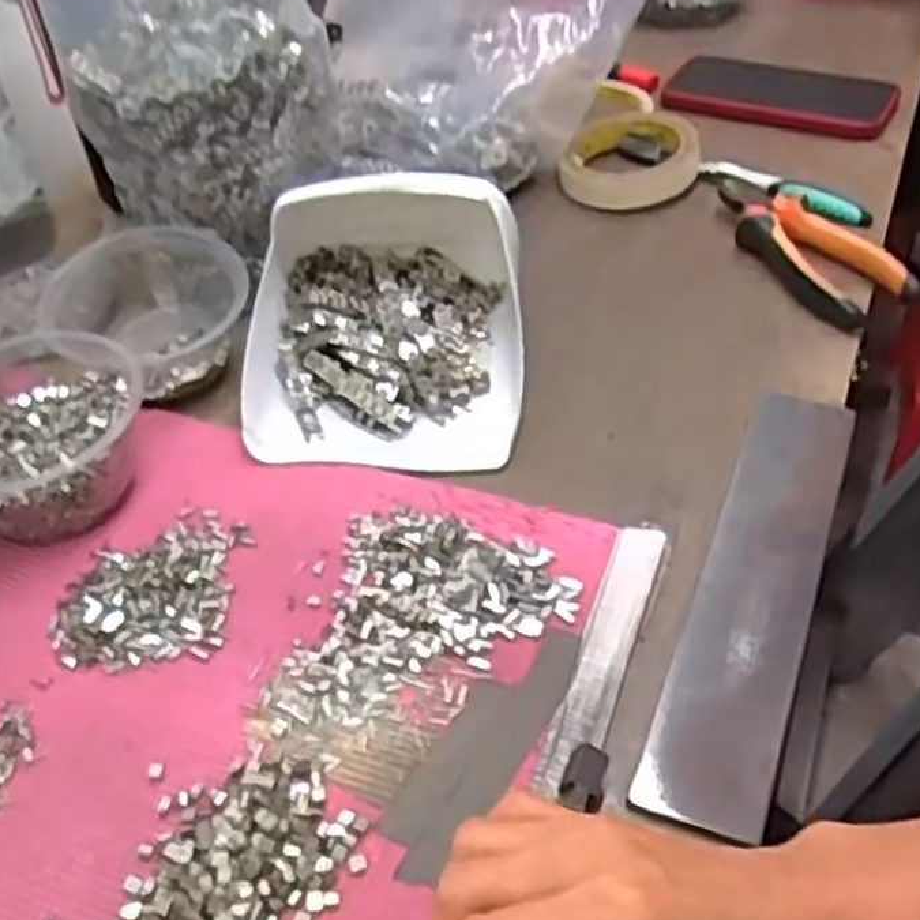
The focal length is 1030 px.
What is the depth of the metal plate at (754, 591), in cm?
46.8
